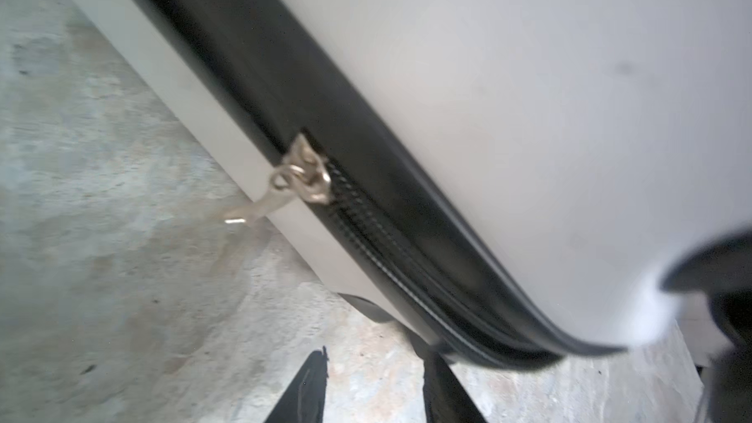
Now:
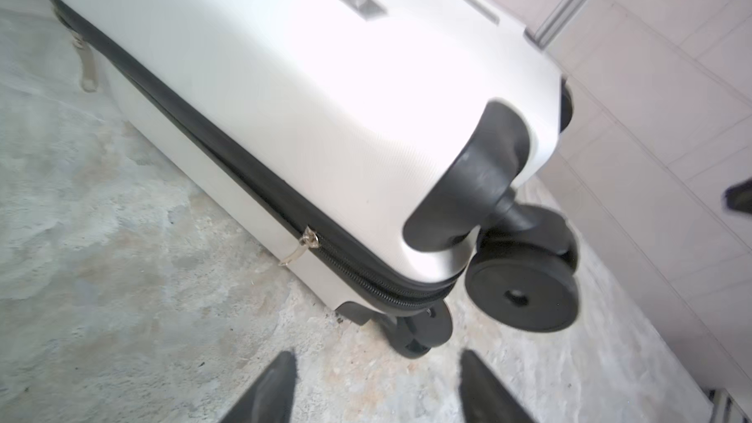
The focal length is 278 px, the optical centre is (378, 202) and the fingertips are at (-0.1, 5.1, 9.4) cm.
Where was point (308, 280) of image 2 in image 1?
[293, 238]
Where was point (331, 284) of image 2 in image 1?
[340, 264]
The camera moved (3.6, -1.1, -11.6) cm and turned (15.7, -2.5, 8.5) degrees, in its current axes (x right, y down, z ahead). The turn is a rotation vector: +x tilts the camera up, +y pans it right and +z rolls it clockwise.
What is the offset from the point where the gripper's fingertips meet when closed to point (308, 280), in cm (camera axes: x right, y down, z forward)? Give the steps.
Same point in image 1: (293, 238)
Lens distortion: small, but non-square pixels can throw off triangulation
Depth ≈ 24.2 cm
Right of the camera ≈ -6.0 cm
Down from the camera ≈ 6.3 cm
From the fingertips = (right, down, depth) - fingertips = (-6.0, 6.3, 24.2) - (-0.1, 5.1, 9.4) = (-5.9, 1.2, 14.8) cm
Between the fingers? no
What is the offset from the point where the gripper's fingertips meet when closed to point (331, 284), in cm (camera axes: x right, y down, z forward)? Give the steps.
Same point in image 1: (340, 264)
Lens distortion: small, but non-square pixels can throw off triangulation
Depth ≈ 21.9 cm
Right of the camera ≈ -3.7 cm
Down from the camera ≈ 5.9 cm
From the fingertips = (right, down, depth) - fingertips = (-3.7, 5.9, 21.9) - (-0.1, 5.1, 9.4) = (-3.6, 0.8, 12.5) cm
Between the fingers? no
